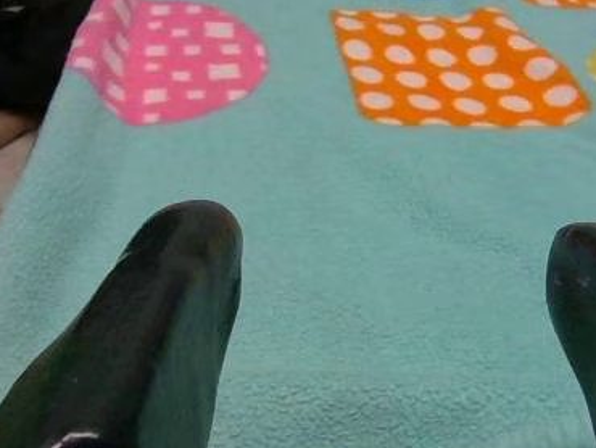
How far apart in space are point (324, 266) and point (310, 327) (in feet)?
0.11

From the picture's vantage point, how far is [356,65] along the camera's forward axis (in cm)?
39.3

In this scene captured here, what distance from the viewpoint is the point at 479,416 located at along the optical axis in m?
0.21

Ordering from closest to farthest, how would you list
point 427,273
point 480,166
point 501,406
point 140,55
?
point 501,406 < point 427,273 < point 480,166 < point 140,55

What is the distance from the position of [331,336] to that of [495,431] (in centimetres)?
6.4

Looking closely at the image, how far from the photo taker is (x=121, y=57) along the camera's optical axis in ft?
1.23

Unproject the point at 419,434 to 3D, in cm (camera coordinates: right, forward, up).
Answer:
(3.8, 20.1, -6.5)

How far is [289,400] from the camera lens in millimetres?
211

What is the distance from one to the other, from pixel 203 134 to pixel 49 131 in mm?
70

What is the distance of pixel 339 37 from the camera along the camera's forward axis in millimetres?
416

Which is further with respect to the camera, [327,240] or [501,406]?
[327,240]

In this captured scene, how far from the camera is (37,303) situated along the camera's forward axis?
0.24 meters

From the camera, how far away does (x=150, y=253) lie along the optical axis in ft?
0.27

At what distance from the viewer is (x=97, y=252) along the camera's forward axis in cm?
25.9

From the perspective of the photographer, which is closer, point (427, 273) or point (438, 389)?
point (438, 389)

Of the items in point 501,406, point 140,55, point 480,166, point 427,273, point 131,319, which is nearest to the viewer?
point 131,319

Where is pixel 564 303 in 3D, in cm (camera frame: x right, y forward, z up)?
(4.1, 9.8, -1.2)

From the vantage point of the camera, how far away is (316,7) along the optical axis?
0.45m

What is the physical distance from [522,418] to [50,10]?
84.4 centimetres

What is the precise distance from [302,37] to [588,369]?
0.35m

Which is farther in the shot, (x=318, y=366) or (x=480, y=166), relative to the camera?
(x=480, y=166)

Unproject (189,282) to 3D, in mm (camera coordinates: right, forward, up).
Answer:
(-12, 77, -7)

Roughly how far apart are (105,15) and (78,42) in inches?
1.34
